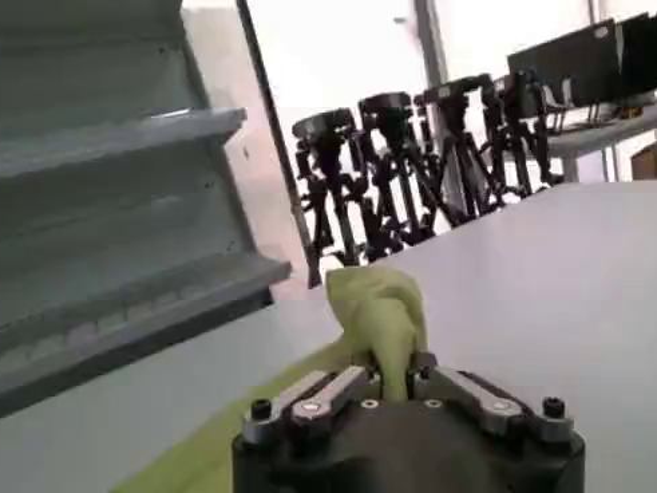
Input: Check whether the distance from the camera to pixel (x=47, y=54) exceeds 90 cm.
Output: yes
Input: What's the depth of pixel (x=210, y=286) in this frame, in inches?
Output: 40.9 in
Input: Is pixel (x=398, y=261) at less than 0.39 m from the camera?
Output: no
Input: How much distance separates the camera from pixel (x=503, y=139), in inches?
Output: 59.5 in
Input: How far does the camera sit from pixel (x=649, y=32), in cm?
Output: 177.7 cm
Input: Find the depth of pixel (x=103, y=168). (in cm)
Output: 119.7 cm
